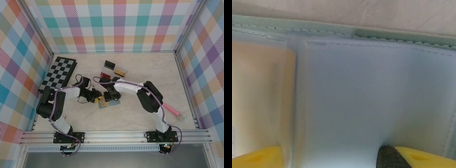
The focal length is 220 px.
Do the fingers need to come up or go down in the wrist cam's view to aim at the pale blue sleeve page at 381,94?
up

For the next grasp on the pale blue sleeve page at 381,94, shift left or shift right?
right

